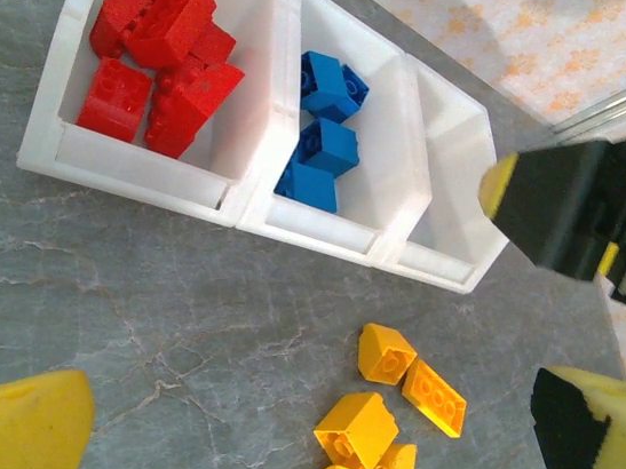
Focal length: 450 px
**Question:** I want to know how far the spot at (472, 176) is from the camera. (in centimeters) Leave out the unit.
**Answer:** 43.1

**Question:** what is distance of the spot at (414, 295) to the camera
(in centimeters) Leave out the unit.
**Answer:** 41.1

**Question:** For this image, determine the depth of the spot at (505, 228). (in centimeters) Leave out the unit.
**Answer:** 21.8

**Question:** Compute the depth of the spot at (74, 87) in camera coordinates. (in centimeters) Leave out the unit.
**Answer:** 26.8

